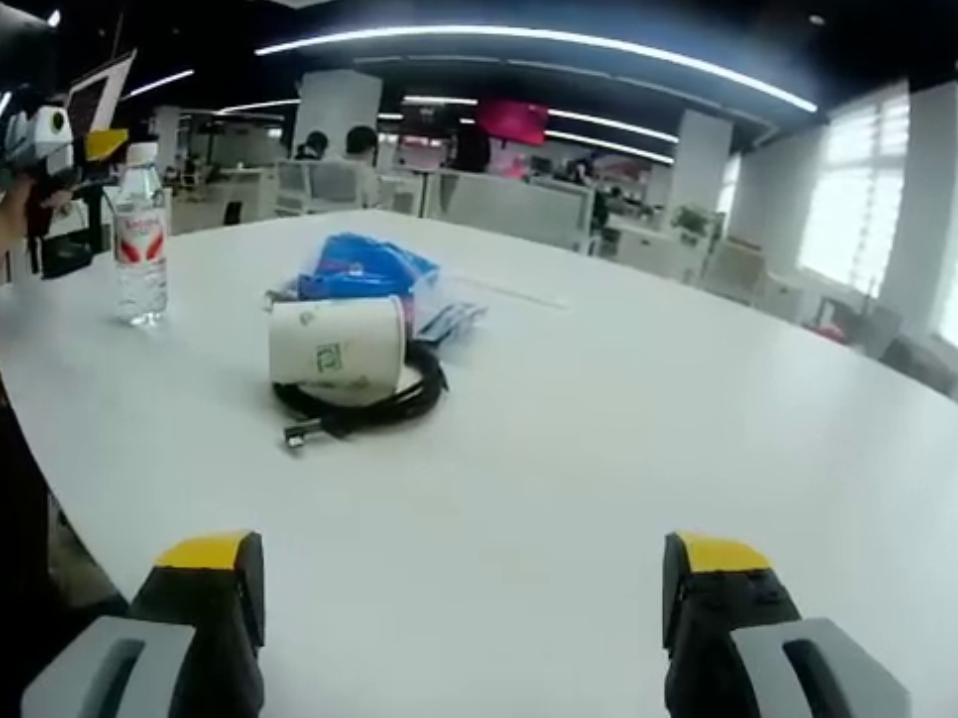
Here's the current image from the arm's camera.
The true width of the white paper cup @ (334, 346) is 88mm.
